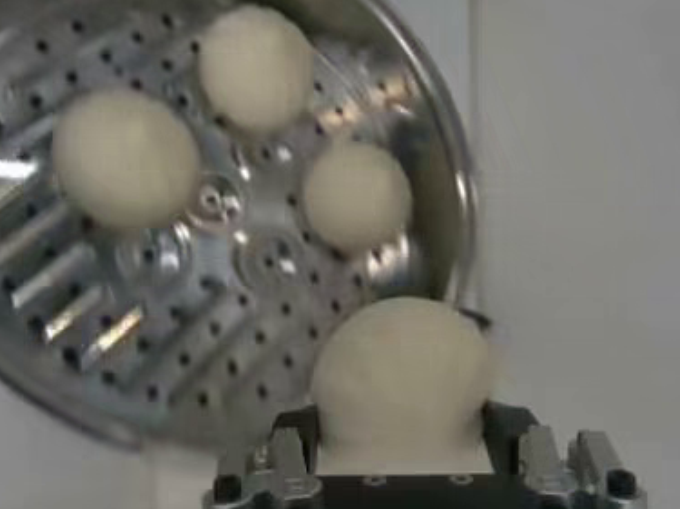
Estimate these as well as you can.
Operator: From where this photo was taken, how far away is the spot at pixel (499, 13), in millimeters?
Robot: 709
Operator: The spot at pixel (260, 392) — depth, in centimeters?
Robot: 35.7
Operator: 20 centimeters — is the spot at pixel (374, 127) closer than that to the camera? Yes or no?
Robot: No.
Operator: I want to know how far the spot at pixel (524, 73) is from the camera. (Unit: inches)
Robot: 25.7
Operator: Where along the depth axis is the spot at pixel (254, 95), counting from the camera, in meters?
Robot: 0.375
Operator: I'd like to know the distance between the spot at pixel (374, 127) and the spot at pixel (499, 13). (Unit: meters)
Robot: 0.389
